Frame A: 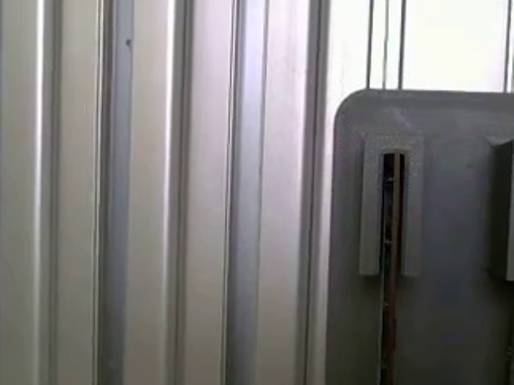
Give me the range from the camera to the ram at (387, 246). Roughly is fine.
approx. 16 cm
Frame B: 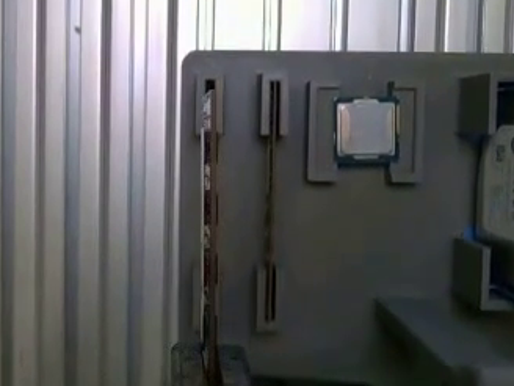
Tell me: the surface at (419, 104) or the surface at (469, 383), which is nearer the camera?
the surface at (469, 383)
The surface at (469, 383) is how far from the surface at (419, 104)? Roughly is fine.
approx. 16 cm
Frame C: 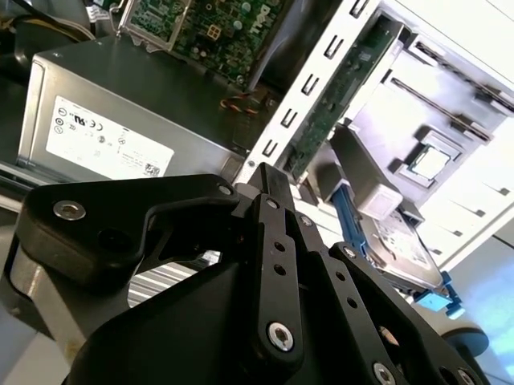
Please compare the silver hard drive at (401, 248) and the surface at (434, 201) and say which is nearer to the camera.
the silver hard drive at (401, 248)
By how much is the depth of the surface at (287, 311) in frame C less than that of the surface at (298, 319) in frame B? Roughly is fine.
31 cm
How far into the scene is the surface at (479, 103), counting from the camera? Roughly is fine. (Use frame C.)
approx. 34 cm
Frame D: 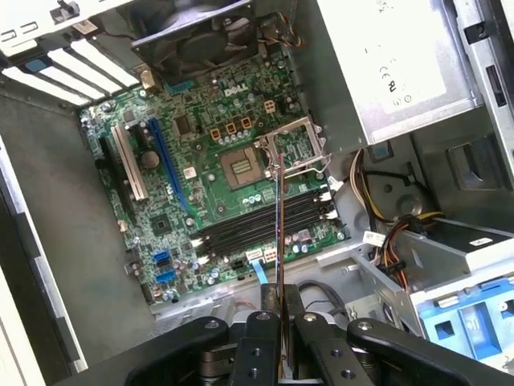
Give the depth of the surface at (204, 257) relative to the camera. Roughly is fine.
approx. 35 cm
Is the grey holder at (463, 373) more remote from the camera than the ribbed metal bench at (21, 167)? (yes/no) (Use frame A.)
no
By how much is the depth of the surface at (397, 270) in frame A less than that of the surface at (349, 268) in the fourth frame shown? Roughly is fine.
19 cm
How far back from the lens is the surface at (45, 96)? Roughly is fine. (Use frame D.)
approx. 31 cm
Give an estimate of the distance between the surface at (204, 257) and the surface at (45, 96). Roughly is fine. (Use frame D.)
approx. 23 cm
